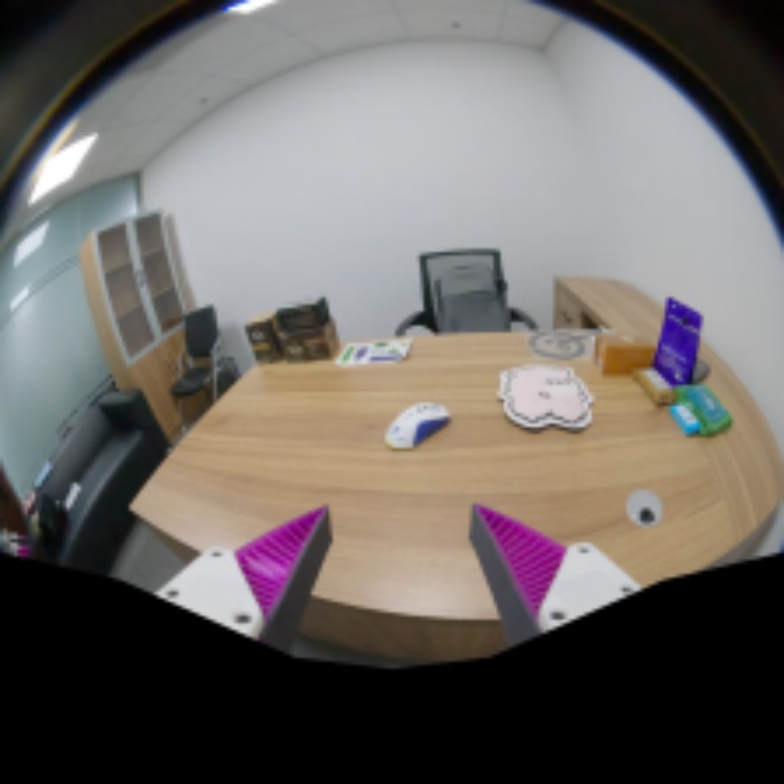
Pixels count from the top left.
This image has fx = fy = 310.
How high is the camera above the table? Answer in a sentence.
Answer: The camera is 0.358 m above the table.
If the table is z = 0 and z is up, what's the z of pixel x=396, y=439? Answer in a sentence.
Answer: Pixel x=396, y=439 is 0.015 m above the table.
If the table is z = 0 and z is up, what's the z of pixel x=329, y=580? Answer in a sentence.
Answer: Measured up from the table, pixel x=329, y=580 is at 0.000 m.
